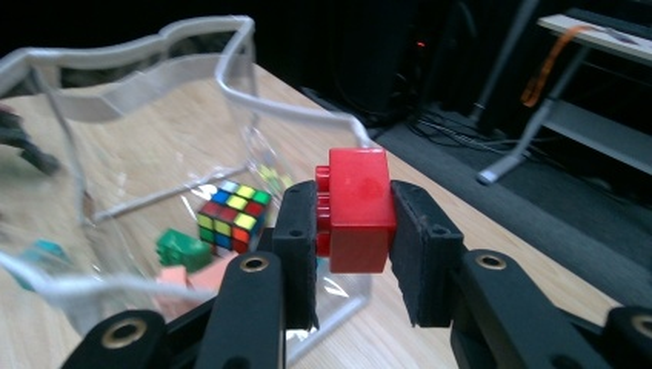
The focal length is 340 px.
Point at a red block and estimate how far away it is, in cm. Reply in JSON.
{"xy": [355, 219], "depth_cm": 9.4}
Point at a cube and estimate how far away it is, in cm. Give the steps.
Pixel: (231, 214)
Endpoints: (221, 247), (241, 185)
Size in pixels = √((241 − 221)² + (247 − 185)²) = 65 px
Actual size ≈ 6.5 cm
Depth = focal length × actual size / size in pixels = 340 × 6.5 / 65 = 34.0 cm
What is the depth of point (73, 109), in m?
0.24
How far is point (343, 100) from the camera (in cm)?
185.5
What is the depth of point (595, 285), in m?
1.28
